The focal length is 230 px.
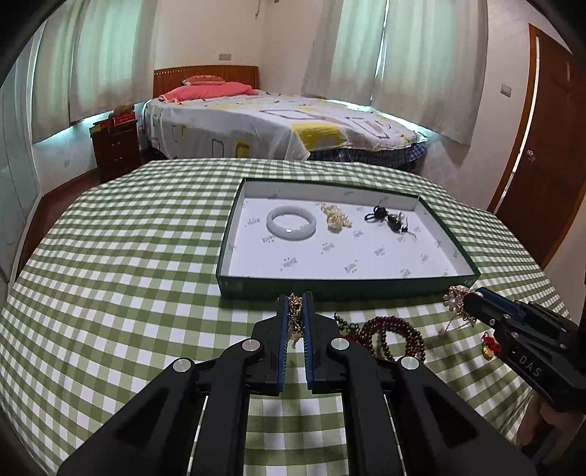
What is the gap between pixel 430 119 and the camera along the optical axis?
4.188 ft

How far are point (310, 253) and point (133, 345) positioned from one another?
223 millimetres

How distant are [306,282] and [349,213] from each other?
19.6 cm

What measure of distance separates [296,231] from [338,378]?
0.762ft

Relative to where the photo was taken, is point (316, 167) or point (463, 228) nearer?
point (463, 228)

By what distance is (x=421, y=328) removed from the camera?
0.666 ft

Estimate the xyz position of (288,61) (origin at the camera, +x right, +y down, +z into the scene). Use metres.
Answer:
(-0.083, -2.067, 1.903)

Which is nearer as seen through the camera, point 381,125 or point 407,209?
point 407,209

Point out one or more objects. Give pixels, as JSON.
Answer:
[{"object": "gold chain", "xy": [294, 317]}]

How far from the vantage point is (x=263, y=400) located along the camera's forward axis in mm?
142

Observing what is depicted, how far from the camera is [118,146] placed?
1.34 metres

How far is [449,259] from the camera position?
0.29m

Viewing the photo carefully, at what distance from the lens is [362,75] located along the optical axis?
1.43 metres

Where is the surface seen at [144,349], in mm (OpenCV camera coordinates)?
(-135, 94, 151)

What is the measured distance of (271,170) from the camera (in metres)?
0.46

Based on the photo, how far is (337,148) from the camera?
716 millimetres

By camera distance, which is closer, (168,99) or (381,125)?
(381,125)

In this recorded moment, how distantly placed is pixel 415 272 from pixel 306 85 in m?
2.28
